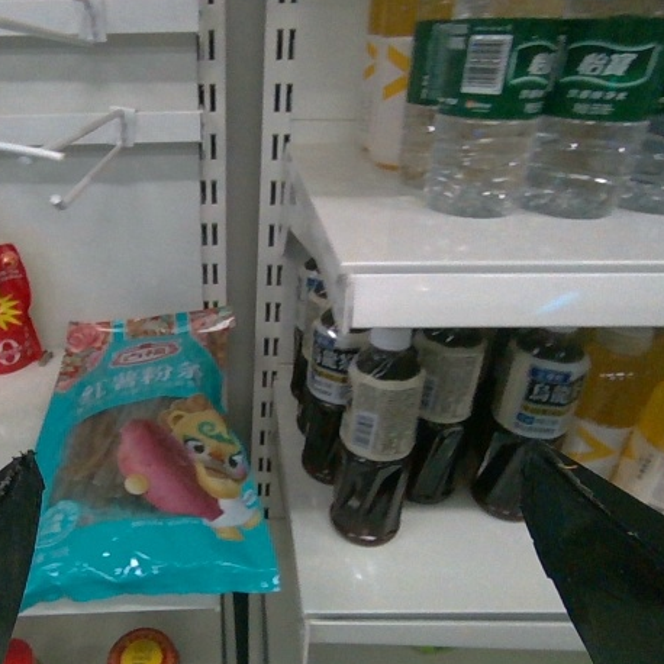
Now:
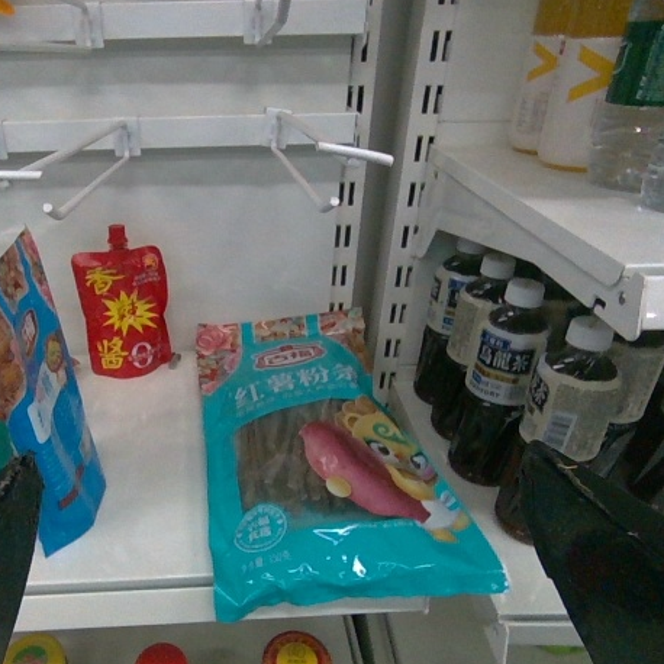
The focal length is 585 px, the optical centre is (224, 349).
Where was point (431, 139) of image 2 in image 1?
[286, 138]
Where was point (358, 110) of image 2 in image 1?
[211, 109]
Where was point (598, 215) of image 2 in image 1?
[371, 213]
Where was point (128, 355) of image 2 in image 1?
out of view
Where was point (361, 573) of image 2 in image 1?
[135, 570]
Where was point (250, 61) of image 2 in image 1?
[96, 59]
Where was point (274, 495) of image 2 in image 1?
[79, 491]
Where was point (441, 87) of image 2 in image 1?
[290, 86]
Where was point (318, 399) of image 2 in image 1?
[152, 397]
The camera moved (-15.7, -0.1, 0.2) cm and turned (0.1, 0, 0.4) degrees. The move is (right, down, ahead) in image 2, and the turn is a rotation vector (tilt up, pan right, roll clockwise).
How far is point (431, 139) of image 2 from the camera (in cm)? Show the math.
Match in image 1: (286, 138)
Lens distortion: small
Corrected for the turn = (286, 138) rotated by (-0.1, 0, -0.4) degrees = (284, 139)
Shift in x = 284 - 431 = -147 px
Pixels from centre = 284 - 224 = 60 px
Depth = (focal length · move right - pixels from centre · move ahead) / shift = (585 · (-15.7) - 60 · 0.2) / (-147) = (-9184.5 - 12) / (-147) = -9196.5 / (-147) = 62.6 cm
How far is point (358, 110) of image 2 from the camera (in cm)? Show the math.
Match in image 1: (211, 109)
Lens distortion: small
Corrected for the turn = (211, 109) rotated by (-0.1, 0, -0.4) degrees = (209, 110)
Shift in x = 209 - 358 = -149 px
Pixels from centre = 209 - 224 = -15 px
Depth = (focal length · move right - pixels from centre · move ahead) / shift = (585 · (-15.7) - (-15) · 0.2) / (-149) = (-9184.5 - (-3)) / (-149) = -9181.5 / (-149) = 61.6 cm
